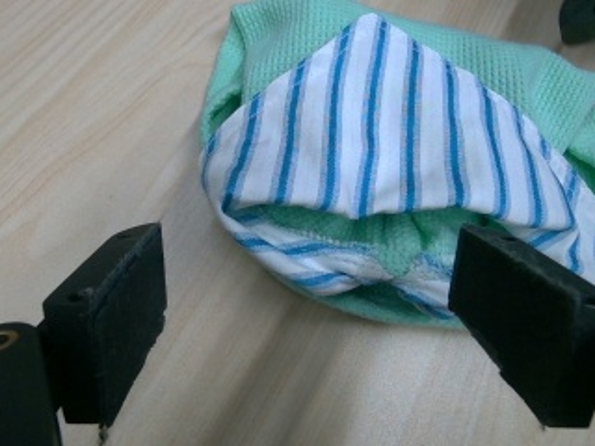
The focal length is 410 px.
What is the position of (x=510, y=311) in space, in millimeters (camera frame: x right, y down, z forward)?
(42, 17, 82)

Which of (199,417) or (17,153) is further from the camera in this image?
(17,153)

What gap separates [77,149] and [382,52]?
0.124 m

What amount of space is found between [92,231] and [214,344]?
0.206 feet

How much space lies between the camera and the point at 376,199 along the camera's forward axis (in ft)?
0.406

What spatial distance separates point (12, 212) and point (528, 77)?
209mm

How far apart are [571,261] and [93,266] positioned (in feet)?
0.420

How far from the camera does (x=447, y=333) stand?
0.152 metres

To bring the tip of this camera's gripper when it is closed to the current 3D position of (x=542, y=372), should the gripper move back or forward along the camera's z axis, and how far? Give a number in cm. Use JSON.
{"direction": "back", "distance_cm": 4.0}

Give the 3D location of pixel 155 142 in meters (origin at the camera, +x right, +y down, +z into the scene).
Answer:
(-0.059, -0.033, 0.163)

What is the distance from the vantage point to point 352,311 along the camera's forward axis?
13.9 cm

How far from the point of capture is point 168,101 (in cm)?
17.0

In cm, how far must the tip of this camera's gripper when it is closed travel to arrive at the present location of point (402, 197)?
3.5

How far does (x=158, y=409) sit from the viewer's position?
5.12 inches

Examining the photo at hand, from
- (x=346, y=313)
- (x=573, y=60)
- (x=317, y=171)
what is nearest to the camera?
(x=317, y=171)

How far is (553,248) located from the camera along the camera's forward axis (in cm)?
12.0

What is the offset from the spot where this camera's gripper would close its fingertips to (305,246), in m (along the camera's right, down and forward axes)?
(0.000, 0.000, 0.013)

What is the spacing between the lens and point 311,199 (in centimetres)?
12.1

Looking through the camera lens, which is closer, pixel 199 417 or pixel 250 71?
pixel 199 417

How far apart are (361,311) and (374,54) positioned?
9.1 centimetres

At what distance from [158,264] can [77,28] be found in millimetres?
149

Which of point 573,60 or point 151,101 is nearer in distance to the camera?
point 151,101

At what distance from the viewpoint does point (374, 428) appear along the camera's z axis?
13.8 centimetres

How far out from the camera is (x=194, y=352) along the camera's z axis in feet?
0.451

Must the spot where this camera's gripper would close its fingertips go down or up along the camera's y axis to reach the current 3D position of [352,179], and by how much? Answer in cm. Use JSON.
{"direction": "up", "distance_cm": 2.1}

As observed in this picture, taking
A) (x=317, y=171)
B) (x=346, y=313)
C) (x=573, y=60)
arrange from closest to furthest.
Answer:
(x=317, y=171)
(x=346, y=313)
(x=573, y=60)

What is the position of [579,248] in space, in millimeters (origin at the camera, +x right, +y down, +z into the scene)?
(87, 8, 130)
